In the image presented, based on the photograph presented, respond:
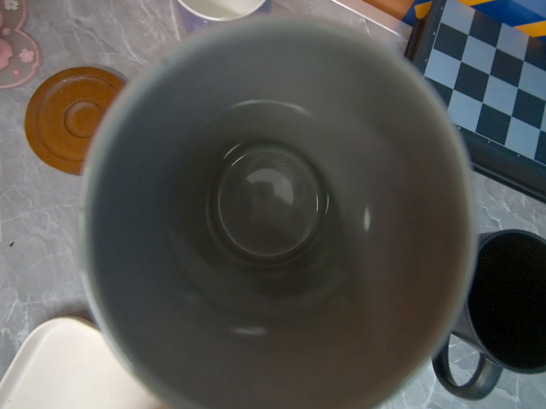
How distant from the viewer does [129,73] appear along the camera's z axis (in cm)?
27.0

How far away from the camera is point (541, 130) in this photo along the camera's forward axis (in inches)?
10.17

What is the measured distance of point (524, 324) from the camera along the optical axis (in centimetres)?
18.7

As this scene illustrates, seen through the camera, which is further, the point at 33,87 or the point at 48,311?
the point at 33,87

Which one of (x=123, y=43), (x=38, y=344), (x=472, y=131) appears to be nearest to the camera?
(x=38, y=344)

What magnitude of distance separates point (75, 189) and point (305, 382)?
290mm

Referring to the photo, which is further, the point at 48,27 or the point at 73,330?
the point at 48,27

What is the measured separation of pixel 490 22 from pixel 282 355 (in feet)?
1.33

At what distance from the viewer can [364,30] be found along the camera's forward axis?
29.8cm

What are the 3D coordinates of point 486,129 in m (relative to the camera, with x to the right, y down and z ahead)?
(0.234, -0.077, 0.254)

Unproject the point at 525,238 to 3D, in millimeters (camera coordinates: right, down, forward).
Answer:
(188, 24, 174)

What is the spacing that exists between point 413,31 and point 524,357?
1.123ft

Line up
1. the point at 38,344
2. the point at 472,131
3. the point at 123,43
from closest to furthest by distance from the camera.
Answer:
the point at 38,344 < the point at 472,131 < the point at 123,43

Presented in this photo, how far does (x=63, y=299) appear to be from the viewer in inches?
9.37

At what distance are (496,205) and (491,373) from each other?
0.660ft

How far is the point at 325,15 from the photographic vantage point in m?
0.30

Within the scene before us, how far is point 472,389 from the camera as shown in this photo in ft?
0.56

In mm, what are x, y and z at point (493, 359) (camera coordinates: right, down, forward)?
(145, 95, 156)

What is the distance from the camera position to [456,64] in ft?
0.86

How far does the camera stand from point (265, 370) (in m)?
0.07

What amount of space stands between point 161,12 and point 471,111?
1.226ft

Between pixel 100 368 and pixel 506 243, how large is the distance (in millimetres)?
371

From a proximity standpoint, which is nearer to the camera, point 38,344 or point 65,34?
point 38,344
